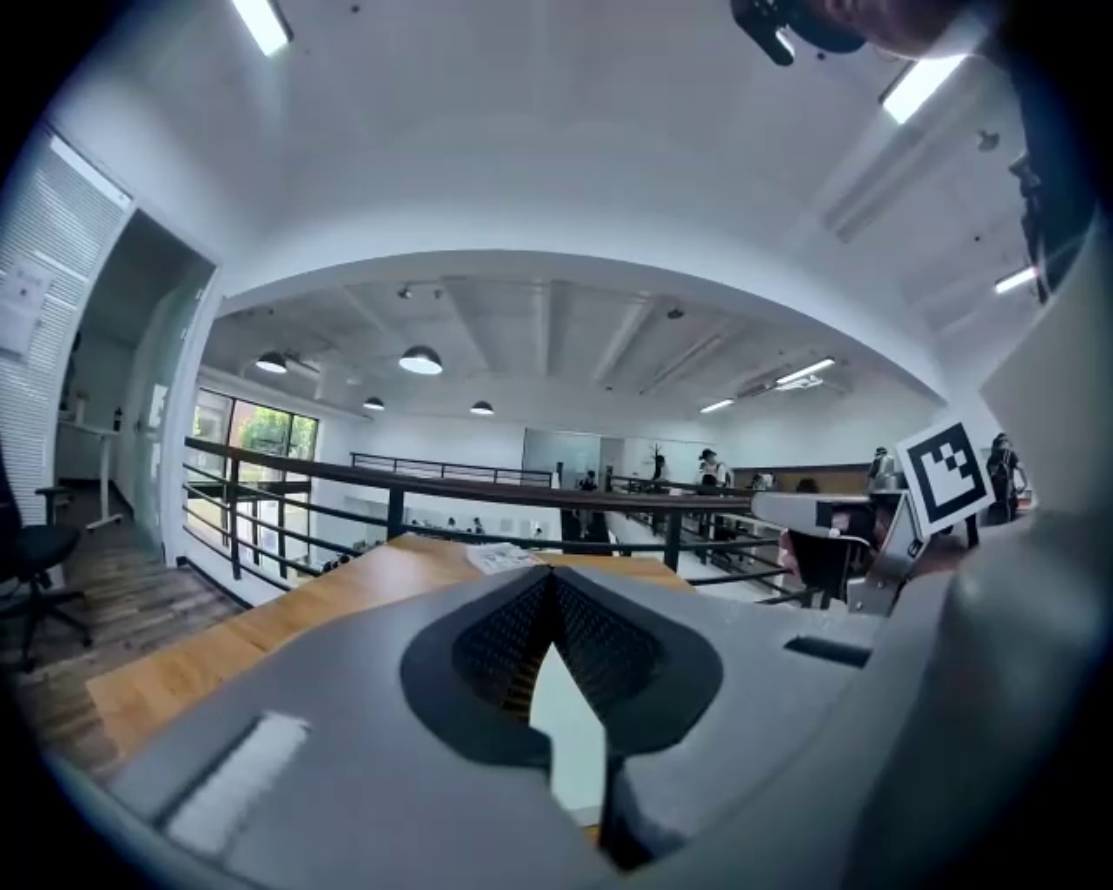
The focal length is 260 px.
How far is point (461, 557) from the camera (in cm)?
82.3
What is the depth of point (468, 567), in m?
0.745
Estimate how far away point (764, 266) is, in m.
1.228
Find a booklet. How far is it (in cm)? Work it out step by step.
Pixel: (506, 558)
Edges: (468, 560), (536, 556)
Apparent span = √((536 − 468)² + (560 − 556)²) = 68 px
True span ≈ 21.4 cm
Depth = focal length × true span ÷ apparent span = 260 × 21.4 ÷ 68 = 81.8 cm
